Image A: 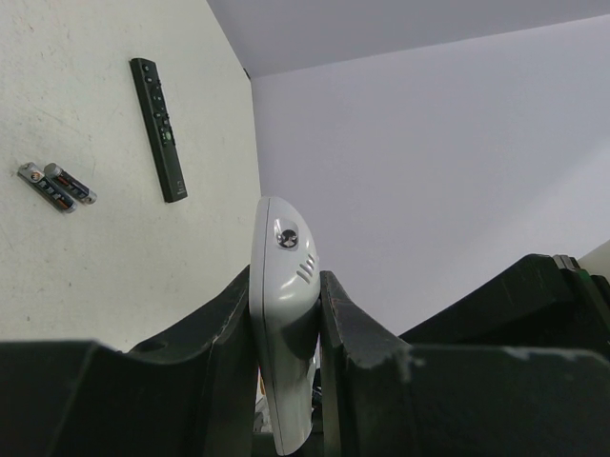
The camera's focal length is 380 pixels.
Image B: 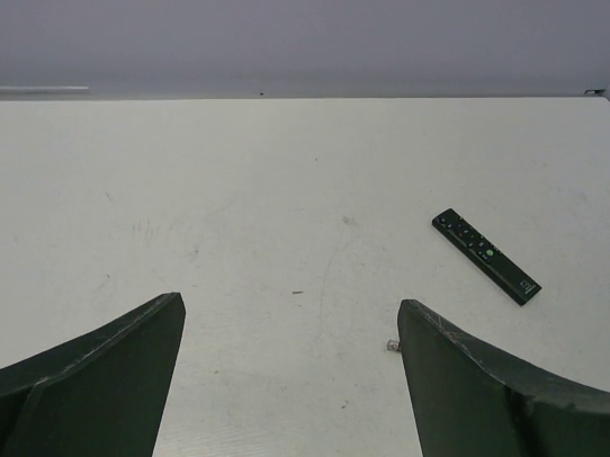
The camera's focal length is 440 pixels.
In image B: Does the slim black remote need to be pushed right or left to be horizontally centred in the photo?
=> Left.
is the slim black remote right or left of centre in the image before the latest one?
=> Left.
